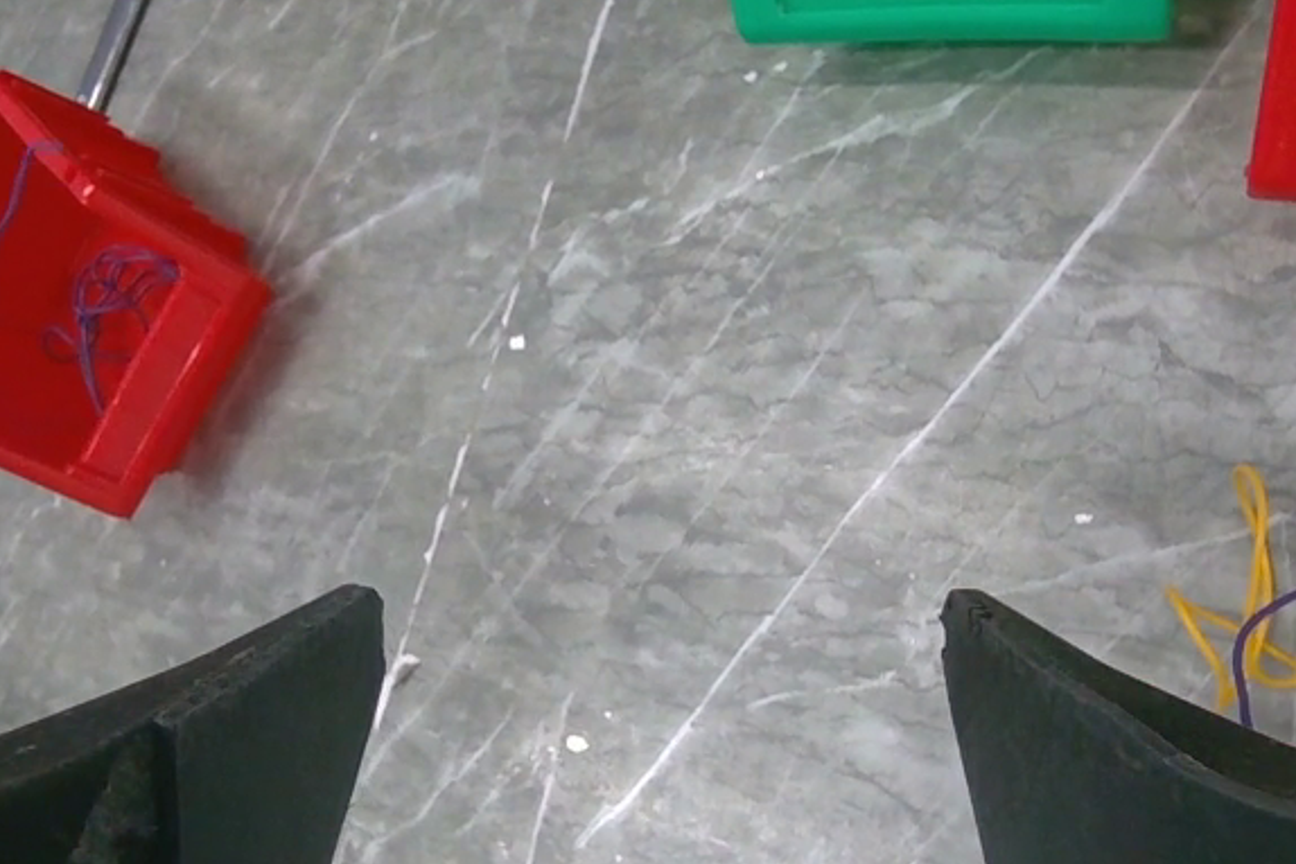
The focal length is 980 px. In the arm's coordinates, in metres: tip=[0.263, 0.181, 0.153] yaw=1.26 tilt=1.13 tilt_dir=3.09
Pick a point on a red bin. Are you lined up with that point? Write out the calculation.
Red bin: pixel (82, 427)
Going straight down, the gripper lands at: (924, 637)
Offset right in the picture ≈ -0.367 m
Offset up in the picture ≈ 0.099 m
Picture right, in the arm's axes = (cos(yaw), sin(yaw)) = (cos(1.26), sin(1.26)) = (0.306, 0.952)
Picture up, in the arm's axes = (-sin(yaw), cos(yaw)) = (-0.952, 0.306)
Move = offset right × picture right + offset up × picture up = -0.367 × (0.306, 0.952) + 0.099 × (-0.952, 0.306) = (-0.207, -0.319) m
Goal = tip + move = (0.263, 0.181) + (-0.207, -0.319) = (0.056, -0.138) m
Length of the move = √((-0.207)² + (-0.319)²) = 0.380 m
Lined up (within 0.02 m)? 0.380 ≥ 0.02, so no
